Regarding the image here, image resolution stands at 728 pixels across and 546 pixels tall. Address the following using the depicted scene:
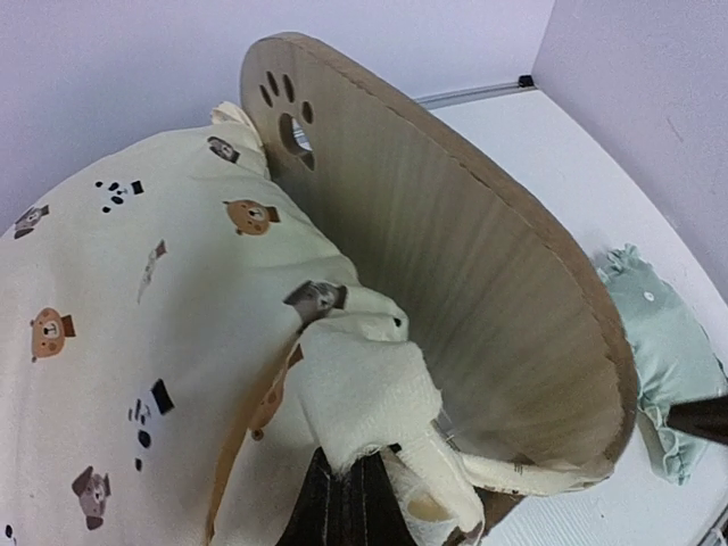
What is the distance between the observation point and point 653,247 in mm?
442

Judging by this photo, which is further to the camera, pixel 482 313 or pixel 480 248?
pixel 482 313

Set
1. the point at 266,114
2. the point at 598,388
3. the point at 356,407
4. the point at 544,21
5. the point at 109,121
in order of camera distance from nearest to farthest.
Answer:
1. the point at 356,407
2. the point at 598,388
3. the point at 266,114
4. the point at 109,121
5. the point at 544,21

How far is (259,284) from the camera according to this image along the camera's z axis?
16.3cm

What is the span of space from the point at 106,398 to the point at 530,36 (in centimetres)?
78.5

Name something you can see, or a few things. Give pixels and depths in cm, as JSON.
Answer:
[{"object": "arched headboard", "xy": [455, 262], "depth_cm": 16.6}]

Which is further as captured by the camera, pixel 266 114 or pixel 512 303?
pixel 266 114

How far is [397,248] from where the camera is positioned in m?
0.203

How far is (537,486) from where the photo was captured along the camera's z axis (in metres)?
0.111

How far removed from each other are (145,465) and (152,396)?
0.098ft

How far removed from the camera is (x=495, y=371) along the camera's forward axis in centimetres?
18.5

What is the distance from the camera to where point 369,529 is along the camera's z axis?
6.0 cm

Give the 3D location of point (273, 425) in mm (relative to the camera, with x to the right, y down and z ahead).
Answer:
(-22, 45, 102)

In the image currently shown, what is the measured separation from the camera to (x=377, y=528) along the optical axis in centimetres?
5.9

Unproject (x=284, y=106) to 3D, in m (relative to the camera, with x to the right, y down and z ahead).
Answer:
(-0.043, -0.101, 0.227)

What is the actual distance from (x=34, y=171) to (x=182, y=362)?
462mm

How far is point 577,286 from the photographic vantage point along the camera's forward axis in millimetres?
112

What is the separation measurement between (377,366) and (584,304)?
74mm
